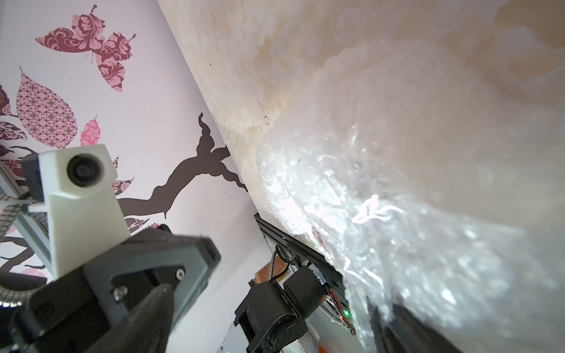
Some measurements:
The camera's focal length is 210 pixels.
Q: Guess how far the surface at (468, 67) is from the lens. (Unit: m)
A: Roughly 0.106 m from the viewpoint.
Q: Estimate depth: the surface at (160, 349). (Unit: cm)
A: 8.2 cm, roughly.
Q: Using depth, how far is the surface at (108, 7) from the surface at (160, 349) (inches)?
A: They're about 28.1 in apart.
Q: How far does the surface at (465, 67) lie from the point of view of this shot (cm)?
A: It's about 10.7 cm away.
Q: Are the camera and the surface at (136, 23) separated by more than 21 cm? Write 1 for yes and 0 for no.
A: 1
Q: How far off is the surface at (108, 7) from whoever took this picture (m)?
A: Estimated at 0.494 m.
